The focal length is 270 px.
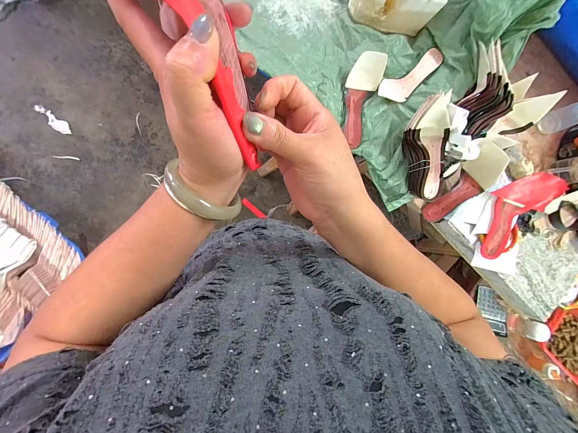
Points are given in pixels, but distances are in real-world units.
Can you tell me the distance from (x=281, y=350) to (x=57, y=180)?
1.535 meters

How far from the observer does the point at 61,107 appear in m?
1.258

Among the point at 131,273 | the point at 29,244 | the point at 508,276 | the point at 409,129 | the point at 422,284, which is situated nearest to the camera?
the point at 131,273

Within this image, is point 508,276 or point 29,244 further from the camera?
point 29,244

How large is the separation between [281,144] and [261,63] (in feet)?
1.911

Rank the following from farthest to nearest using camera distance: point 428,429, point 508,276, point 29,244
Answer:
point 29,244 > point 508,276 > point 428,429

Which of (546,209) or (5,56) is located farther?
(5,56)

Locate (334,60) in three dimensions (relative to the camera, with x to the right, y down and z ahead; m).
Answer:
(0.119, -0.412, 0.702)

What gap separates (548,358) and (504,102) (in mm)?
983

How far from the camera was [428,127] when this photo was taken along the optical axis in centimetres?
62.1

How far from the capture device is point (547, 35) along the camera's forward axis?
79.7 centimetres

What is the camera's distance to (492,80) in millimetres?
650

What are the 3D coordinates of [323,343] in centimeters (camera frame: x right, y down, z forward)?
(2.2, 8.1, 17.0)

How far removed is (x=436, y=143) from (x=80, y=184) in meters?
1.472

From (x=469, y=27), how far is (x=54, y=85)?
167.6cm

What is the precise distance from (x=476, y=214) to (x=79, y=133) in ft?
5.302

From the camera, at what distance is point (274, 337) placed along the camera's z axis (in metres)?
0.171

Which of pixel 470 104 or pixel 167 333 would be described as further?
pixel 470 104

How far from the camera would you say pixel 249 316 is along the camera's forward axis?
0.183 metres

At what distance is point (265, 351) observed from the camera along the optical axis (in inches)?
6.43

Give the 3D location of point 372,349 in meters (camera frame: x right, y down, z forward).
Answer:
(0.051, 0.082, 0.164)

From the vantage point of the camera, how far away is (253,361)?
0.519ft

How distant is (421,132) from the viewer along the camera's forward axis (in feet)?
2.071
